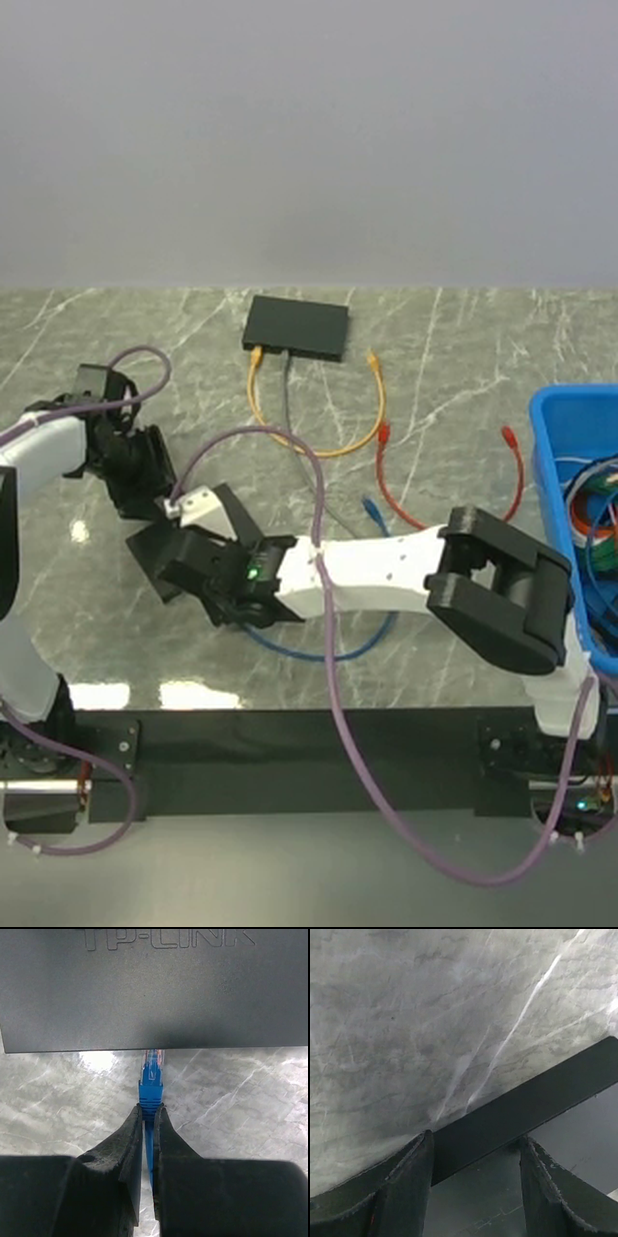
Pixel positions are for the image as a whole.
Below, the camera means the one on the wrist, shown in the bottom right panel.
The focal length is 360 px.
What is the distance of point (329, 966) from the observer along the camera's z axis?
4.18 inches

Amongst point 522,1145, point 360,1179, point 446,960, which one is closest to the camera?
point 360,1179

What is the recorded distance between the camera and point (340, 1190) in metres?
0.090

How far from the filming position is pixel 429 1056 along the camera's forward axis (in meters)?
0.137

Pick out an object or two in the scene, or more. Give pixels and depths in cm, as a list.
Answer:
- black switch (584, 1117): 15.2 cm

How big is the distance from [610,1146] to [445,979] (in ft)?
0.380

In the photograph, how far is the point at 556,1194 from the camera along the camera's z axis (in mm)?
84

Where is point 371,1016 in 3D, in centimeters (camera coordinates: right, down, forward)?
(-2.9, -2.1, 12.0)

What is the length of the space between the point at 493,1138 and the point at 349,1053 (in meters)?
0.066

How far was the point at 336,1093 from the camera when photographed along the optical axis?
0.433 ft

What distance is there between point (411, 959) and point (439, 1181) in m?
0.085

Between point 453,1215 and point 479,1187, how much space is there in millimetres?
20

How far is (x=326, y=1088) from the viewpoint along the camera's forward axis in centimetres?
12.9

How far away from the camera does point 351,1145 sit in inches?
5.89

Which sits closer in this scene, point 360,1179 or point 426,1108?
point 360,1179

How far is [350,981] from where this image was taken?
11.1cm

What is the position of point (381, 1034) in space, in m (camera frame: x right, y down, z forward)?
(-0.028, -0.016, 0.124)

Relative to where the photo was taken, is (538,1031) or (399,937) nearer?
(399,937)
